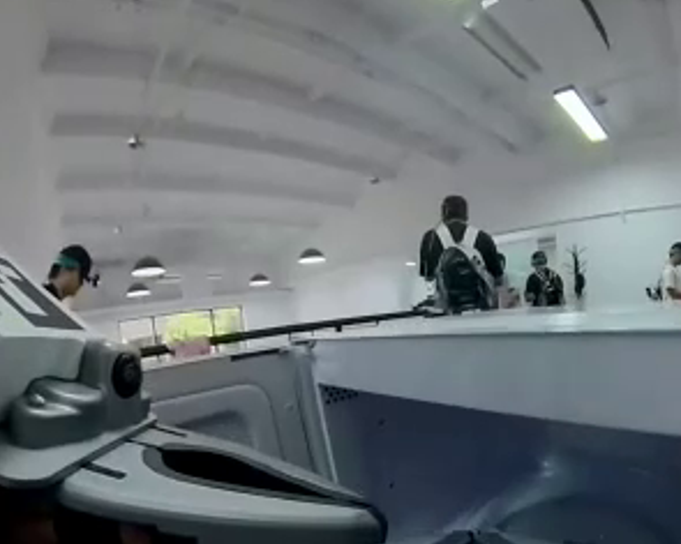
Tell me if the point at (x=391, y=141) is nearer to the camera than 9 m. Yes or no? Answer: yes
Tell me the distance from the camera to the point at (x=382, y=372). Use metres. Answer: around 0.18 m
The point at (x=416, y=77) closer than 5.5 m to the lens? Yes or no? Answer: yes
What's the spatial distance between the point at (x=423, y=439) and the point at (x=289, y=487)? Use metres. Answer: around 0.21 m
distance camera the point at (x=423, y=439)
Use metres. Answer: around 0.30 m
Which one is deeper in the image, the point at (x=289, y=487) or the point at (x=605, y=231)? Answer: the point at (x=605, y=231)
what is distance of the point at (x=448, y=153) to the camera
Use metres. Answer: around 5.32 m
